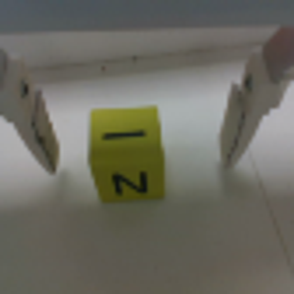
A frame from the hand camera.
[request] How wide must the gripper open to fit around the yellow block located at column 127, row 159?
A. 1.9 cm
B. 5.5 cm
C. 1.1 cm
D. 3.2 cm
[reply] D
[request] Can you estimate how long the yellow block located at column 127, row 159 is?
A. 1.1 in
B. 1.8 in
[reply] B
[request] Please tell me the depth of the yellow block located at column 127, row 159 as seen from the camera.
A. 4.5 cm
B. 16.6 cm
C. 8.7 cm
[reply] B
